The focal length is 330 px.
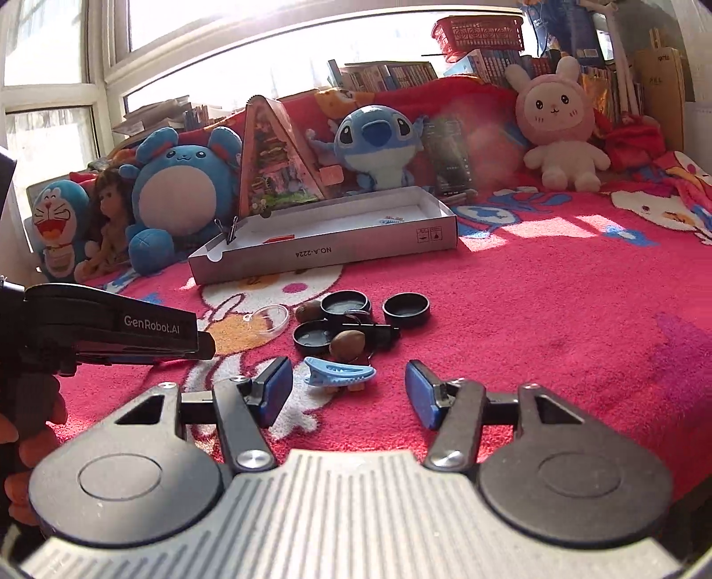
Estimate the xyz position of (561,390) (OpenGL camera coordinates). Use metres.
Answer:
(0.105, -0.054, -0.136)

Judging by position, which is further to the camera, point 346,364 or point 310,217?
point 310,217

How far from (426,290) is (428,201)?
9.12 inches

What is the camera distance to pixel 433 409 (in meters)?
0.087

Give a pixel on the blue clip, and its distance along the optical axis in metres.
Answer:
[338,372], 0.172 metres

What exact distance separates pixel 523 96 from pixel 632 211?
12.64 inches

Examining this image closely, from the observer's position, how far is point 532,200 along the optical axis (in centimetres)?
46.3

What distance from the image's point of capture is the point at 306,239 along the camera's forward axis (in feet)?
1.102

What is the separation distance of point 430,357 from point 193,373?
0.511 feet

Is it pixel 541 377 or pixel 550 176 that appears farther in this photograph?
pixel 550 176

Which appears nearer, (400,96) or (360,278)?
(360,278)

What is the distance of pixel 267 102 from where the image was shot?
1.592ft

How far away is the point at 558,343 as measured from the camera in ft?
0.553

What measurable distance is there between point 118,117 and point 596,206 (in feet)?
4.157

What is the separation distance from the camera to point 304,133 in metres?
0.607

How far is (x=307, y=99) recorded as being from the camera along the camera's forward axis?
603 mm

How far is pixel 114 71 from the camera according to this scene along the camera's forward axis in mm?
695

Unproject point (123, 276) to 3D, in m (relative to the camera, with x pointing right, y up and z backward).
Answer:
(-0.399, 0.013, -0.483)
